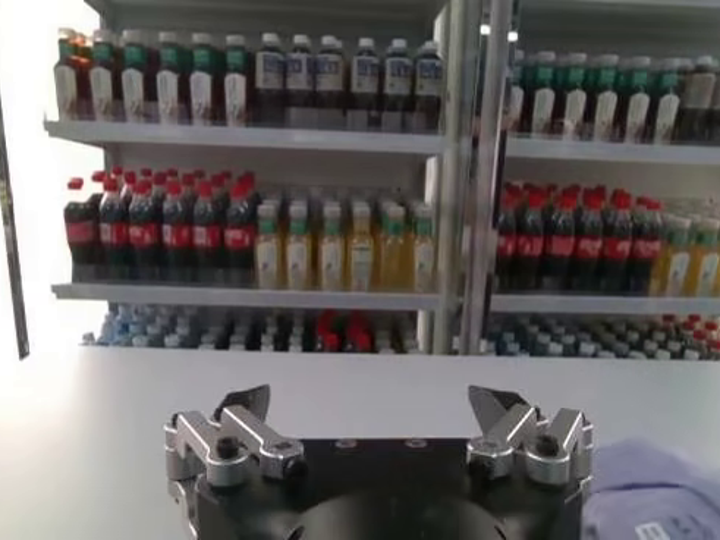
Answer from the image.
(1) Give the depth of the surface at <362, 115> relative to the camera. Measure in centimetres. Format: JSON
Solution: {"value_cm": 109.2}
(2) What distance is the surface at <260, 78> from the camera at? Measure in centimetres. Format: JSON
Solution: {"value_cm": 105.5}
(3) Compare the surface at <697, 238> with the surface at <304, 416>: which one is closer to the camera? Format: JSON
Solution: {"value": "surface at <304, 416>"}
